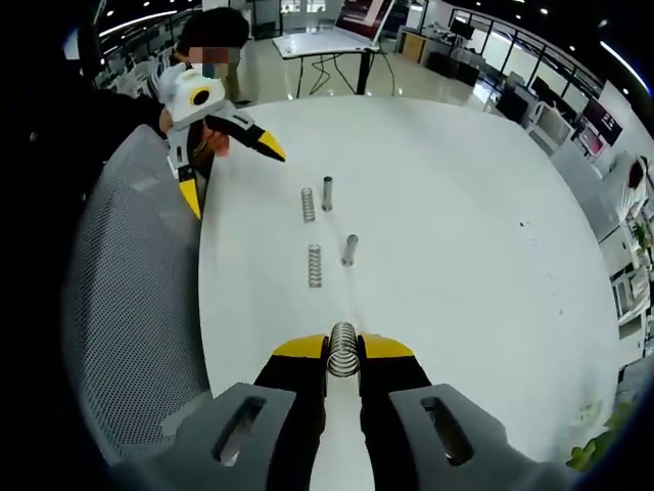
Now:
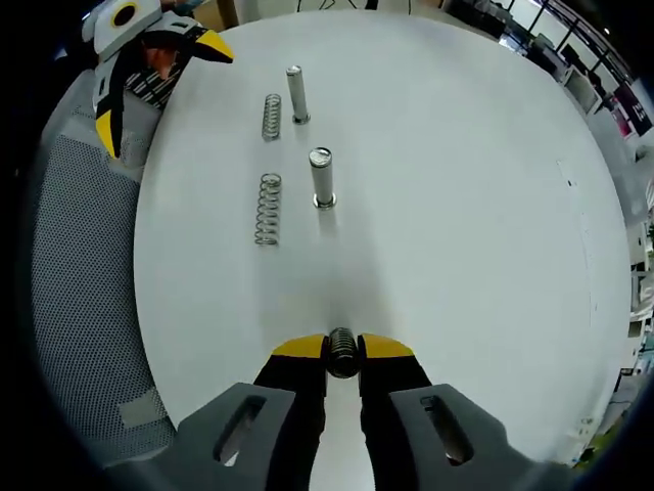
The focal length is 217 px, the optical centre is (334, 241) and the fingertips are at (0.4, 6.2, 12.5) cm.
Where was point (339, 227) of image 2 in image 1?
[359, 279]
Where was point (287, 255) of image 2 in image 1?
[326, 298]
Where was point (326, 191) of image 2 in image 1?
[350, 255]
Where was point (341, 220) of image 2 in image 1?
[358, 272]
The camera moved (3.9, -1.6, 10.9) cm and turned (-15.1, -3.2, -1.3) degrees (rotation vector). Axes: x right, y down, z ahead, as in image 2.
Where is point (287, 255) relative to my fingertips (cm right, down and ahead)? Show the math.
In image 1: (326, 298)
Lens distortion: small
Without the rotation = (326, 298) rotated by (15.1, 3.2, 1.3) degrees = (338, 239)
Shift in x = 338 − 287 = 51 px
Pixels from centre = 338 − 334 = 4 px
Depth = (focal length × move right − pixels from centre × move ahead) ÷ shift = (217 × 3.9 − 4 × 10.9) ÷ 51 = (846.3 − 43.6) ÷ 51 = 802.7 ÷ 51 = 15.7 cm
Right of the camera = (x − centre x) × depth ÷ focal length = (287 − 334) × 15.7 ÷ 217 = -3.4 cm
Down from the camera = (y − centre y) × depth ÷ focal length = (255 − 241) × 15.7 ÷ 217 = 1.0 cm
From the fingertips = (right, down, depth) − fingertips = (-3.4, 1.0, 15.7) − (0.4, 6.2, 12.5) = (-3.8, -5.2, 3.2) cm
Between the fingers? no
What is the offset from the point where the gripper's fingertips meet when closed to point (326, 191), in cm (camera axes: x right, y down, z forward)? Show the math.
In image 1: (350, 255)
Lens distortion: small
Without the rotation = (350, 255) rotated by (15.1, 3.2, 1.3) degrees = (363, 198)
Shift in x = 363 − 326 = 37 px
Pixels from centre = 363 − 334 = 29 px
Depth = (focal length × move right − pixels from centre × move ahead) ÷ shift = (217 × 3.9 − 29 × 10.9) ÷ 37 = (846.3 − 316.1) ÷ 37 = 530.2 ÷ 37 = 14.3 cm
Right of the camera = (x − centre x) × depth ÷ focal length = (326 − 334) × 14.3 ÷ 217 = -0.5 cm
Down from the camera = (y − centre y) × depth ÷ focal length = (191 − 241) × 14.3 ÷ 217 = -3.3 cm
From the fingertips = (right, down, depth) − fingertips = (-0.5, -3.3, 14.3) − (0.4, 6.2, 12.5) = (-0.9, -9.5, 1.8) cm
Between the fingers? no
